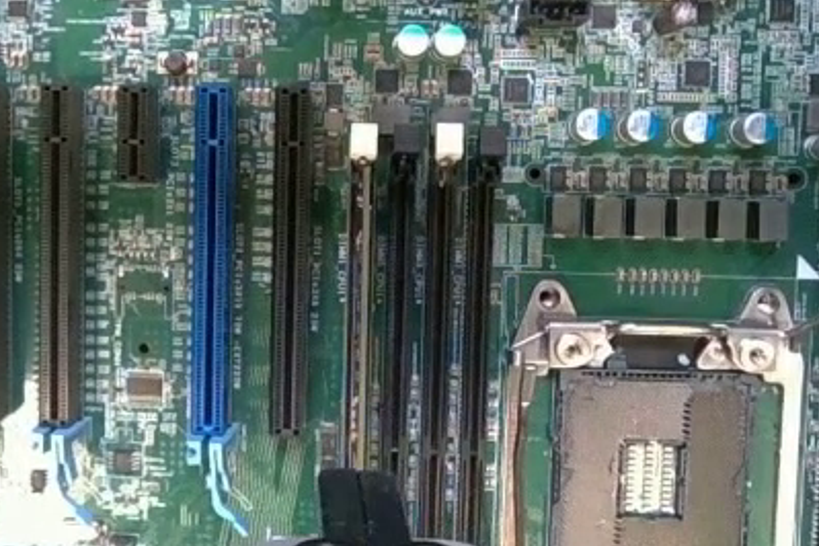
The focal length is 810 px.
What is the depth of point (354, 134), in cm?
19.5
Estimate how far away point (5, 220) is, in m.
0.217
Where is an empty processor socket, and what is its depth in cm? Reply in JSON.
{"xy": [661, 466], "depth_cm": 21.0}
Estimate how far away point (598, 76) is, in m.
0.208
